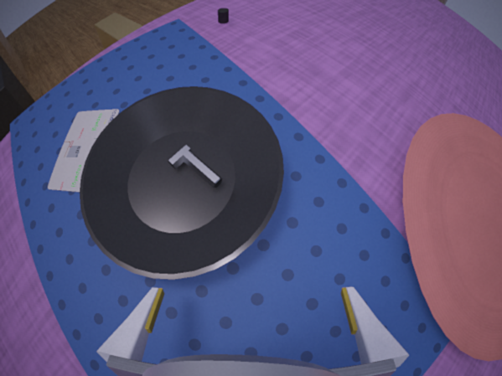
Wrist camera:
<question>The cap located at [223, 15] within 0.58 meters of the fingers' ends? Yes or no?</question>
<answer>Yes.</answer>
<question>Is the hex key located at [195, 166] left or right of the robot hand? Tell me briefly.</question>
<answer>It's left for the hex key located at [195, 166].</answer>
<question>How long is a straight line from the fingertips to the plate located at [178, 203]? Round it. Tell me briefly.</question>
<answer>Around 0.09 meters, I'd say.</answer>
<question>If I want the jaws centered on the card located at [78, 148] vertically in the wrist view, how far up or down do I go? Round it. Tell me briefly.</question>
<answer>Target offset 0.05 meters up.</answer>
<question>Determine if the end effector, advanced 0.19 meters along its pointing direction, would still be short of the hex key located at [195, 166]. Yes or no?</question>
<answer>No.</answer>
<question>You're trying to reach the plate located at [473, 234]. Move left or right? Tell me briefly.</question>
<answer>right</answer>
